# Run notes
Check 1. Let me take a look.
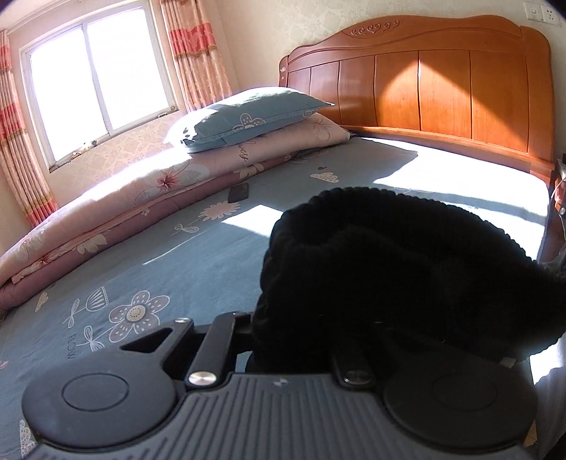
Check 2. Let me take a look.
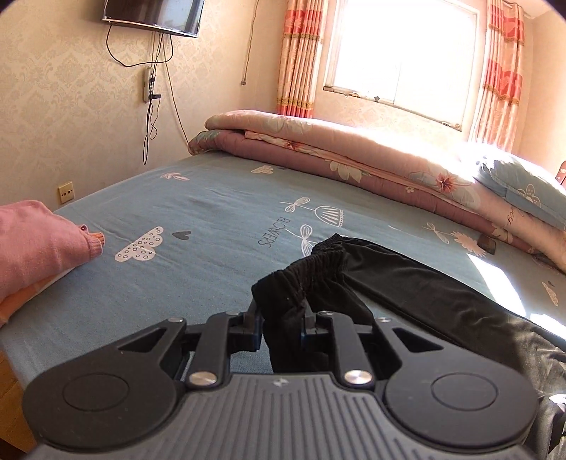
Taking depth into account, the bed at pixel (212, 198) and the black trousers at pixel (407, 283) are 50.8 cm apart.
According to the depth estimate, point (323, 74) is 214.8 cm from the camera.
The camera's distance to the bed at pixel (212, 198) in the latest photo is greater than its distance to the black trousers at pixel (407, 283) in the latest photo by 19.2 cm.
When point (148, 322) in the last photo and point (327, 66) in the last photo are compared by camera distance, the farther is point (327, 66) in the last photo.
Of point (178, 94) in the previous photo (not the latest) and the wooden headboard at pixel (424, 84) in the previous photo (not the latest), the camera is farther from point (178, 94) in the previous photo (not the latest).
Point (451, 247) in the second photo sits 64.7 cm from the camera.
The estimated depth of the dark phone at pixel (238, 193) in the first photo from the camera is 99.8 cm.
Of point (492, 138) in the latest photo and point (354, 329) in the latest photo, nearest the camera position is point (354, 329) in the latest photo.
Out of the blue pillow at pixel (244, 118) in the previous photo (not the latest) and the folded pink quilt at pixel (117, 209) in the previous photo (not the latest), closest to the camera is the folded pink quilt.
